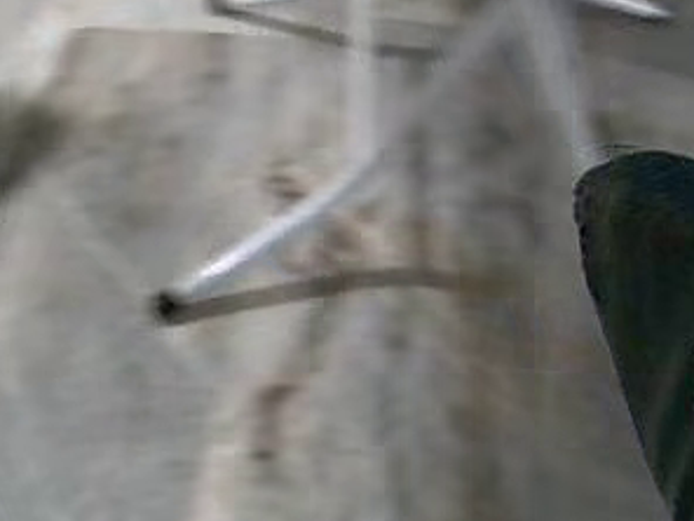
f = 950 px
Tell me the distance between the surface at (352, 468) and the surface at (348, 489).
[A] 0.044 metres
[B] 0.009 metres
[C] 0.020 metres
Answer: [C]
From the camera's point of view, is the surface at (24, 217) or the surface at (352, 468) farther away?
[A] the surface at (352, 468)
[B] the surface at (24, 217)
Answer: [B]
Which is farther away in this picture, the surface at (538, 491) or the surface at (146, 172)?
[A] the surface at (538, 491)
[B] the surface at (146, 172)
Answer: [B]
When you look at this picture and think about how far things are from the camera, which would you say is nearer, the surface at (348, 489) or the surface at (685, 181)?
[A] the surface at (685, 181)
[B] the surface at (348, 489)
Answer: [A]
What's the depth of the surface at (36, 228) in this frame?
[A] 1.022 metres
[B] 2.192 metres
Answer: [A]
